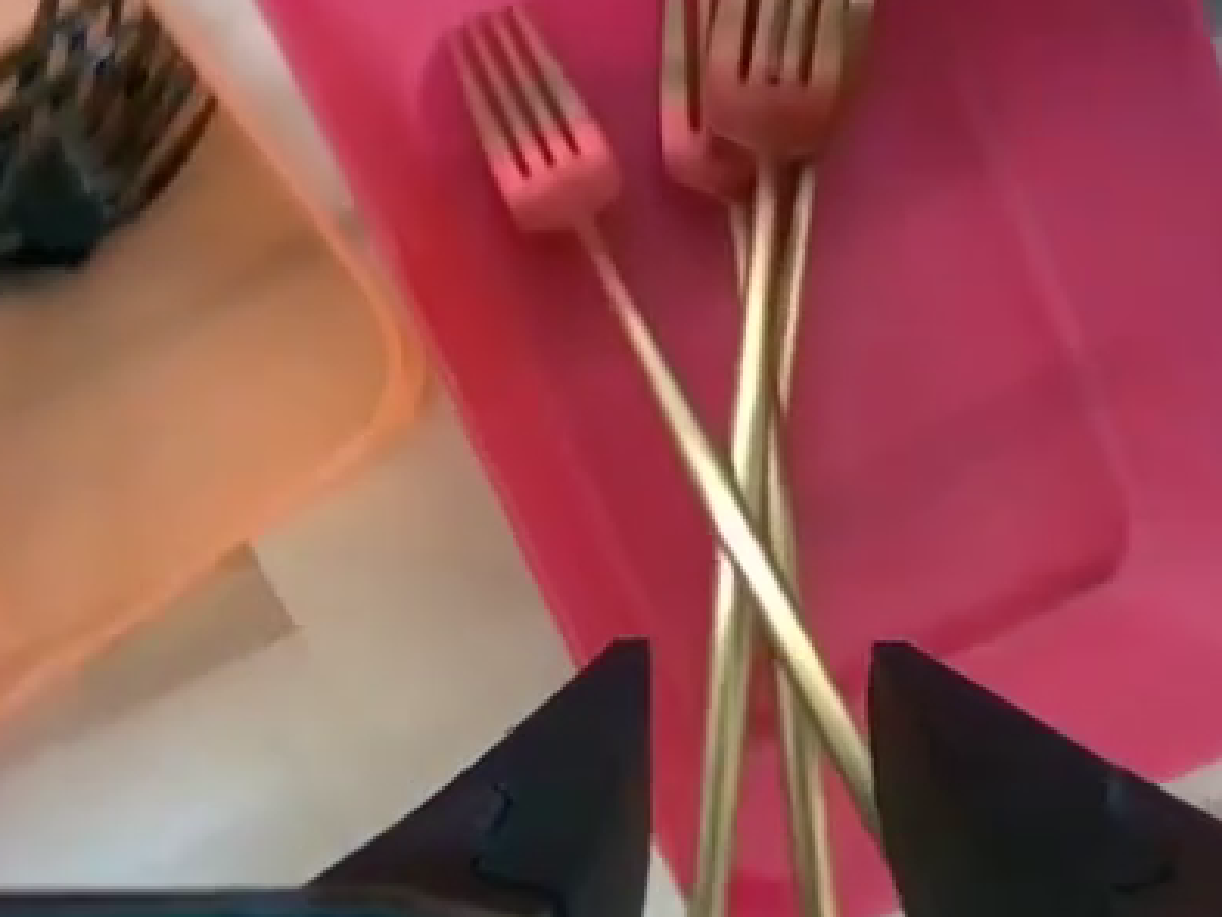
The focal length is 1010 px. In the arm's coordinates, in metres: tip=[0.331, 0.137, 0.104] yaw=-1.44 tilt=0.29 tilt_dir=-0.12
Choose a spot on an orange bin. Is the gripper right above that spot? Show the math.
Orange bin: at (138, 467)
Where the gripper would land: (710, 603)
Gap right in the image: about -0.115 m
Gap up in the image: about 0.021 m
Image right, in the arm's axes = (cos(yaw), sin(yaw)) = (cos(-1.44), sin(-1.44)) = (0.130, -0.991)
Image up, in the arm's axes = (-sin(yaw), cos(yaw)) = (0.991, 0.130)
Move = gap right * image right + gap up * image up = -0.115 * (0.130, -0.991) + 0.021 * (0.991, 0.130) = (0.006, 0.117) m
Goal = tip + move = (0.331, 0.137) + (0.006, 0.117) = (0.337, 0.254) m
Distance to move = sqrt(0.006^2 + 0.117^2) = 0.117 m
Lined up (within 0.02 m)? 0.117 >= 0.02, so no
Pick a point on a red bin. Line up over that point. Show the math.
Red bin: at (1161, 346)
Where the gripper would land: (710, 603)
Gap right in the image: about 0.089 m
Gap up in the image: about 0.044 m
Image right, in the arm's axes = (cos(yaw), sin(yaw)) = (cos(-1.44), sin(-1.44)) = (0.130, -0.991)
Image up, in the arm's axes = (-sin(yaw), cos(yaw)) = (0.991, 0.130)
Move = gap right * image right + gap up * image up = 0.089 * (0.130, -0.991) + 0.044 * (0.991, 0.130) = (0.055, -0.082) m
Goal = tip + move = (0.331, 0.137) + (0.055, -0.082) = (0.386, 0.055) m
Distance to move = sqrt(0.055^2 + (-0.082)^2) = 0.099 m
Lined up before the move (within 0.02 m)? 0.099 >= 0.02, so no
